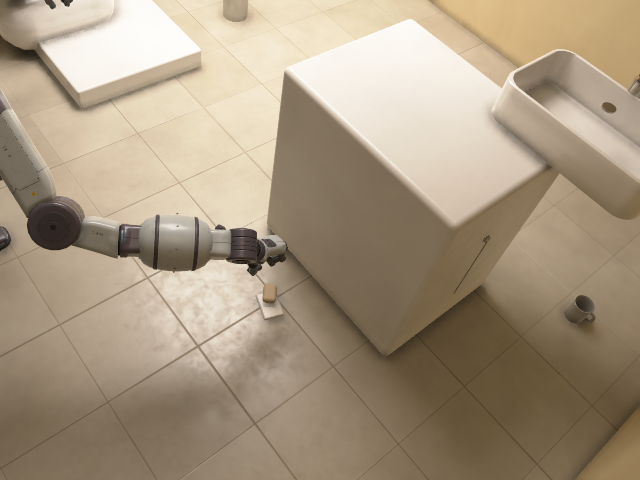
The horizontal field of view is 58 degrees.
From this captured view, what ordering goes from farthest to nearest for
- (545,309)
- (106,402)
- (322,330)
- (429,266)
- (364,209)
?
1. (545,309)
2. (322,330)
3. (106,402)
4. (364,209)
5. (429,266)

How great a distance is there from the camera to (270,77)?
2.595 meters

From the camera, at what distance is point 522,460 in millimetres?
1737

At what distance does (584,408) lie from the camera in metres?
1.866

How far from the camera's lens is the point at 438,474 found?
5.501 feet

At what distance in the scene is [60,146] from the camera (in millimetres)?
2188

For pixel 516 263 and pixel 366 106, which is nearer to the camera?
pixel 366 106

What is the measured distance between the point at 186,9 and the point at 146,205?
1216 millimetres

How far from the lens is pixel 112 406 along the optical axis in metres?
1.656

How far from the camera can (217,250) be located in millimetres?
1456

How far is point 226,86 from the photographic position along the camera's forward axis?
2.518m

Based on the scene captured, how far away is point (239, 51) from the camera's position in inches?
105.12

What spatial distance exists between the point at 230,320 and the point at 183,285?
202 millimetres

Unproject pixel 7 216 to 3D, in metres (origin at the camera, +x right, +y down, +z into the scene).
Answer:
(-1.061, -0.080, 1.975)

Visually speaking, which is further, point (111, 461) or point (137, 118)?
point (137, 118)

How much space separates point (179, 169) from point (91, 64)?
602mm

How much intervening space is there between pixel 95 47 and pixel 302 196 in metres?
1.258

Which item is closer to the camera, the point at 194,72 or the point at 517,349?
the point at 517,349

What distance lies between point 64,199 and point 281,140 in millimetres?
638

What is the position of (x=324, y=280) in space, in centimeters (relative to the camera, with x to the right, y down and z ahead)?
(1.5, 13.5, 193.9)

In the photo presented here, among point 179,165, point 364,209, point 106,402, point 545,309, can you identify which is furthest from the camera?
point 179,165

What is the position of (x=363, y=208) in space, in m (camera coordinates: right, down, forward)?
(0.117, -0.084, 1.559)

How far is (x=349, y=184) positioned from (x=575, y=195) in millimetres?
1322
